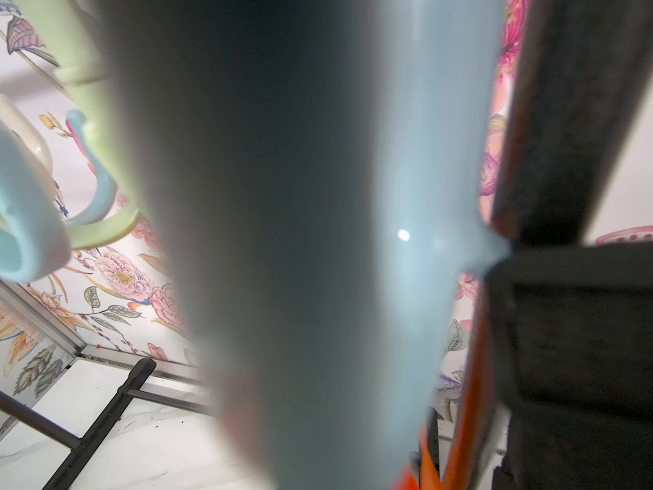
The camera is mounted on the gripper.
### Give the depth of the spot at [189, 460] relative to the camera. Give it in centimetres.
46.1

### Who's farther from the camera here, the spot at [40, 420] or the spot at [323, 393]?
spot at [40, 420]

### how much farther is the spot at [51, 466] compared to the spot at [628, 194]
Give it in centimetres.
30.9

